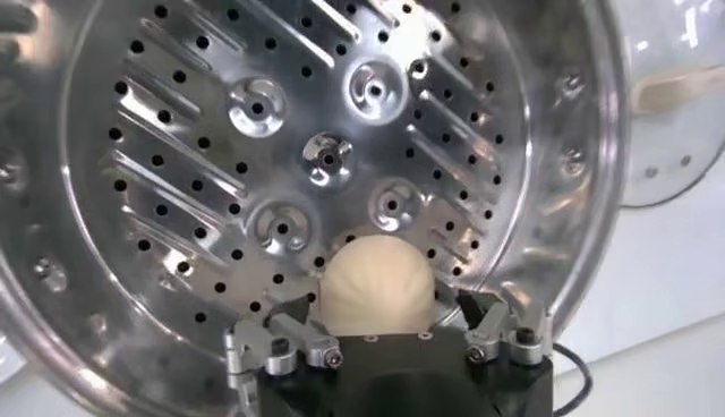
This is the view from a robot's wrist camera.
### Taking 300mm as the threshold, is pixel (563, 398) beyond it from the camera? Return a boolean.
True

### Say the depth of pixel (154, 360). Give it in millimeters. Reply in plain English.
200mm or so.

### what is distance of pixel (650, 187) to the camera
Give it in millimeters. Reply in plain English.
461mm.

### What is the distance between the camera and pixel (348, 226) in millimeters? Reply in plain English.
Roughly 244mm from the viewpoint.

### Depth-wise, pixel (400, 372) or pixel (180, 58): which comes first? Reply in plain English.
Pixel (400, 372), I think.

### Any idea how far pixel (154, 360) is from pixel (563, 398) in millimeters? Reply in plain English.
It comes to 464mm.

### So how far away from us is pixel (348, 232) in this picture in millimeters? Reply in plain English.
Around 245mm.

